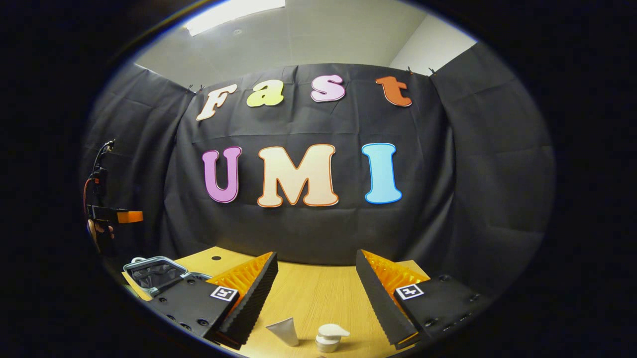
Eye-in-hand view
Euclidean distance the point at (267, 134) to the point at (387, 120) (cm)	60.9
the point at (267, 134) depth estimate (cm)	73.0
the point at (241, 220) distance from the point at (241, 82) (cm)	104.3
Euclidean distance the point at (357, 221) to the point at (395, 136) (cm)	49.0
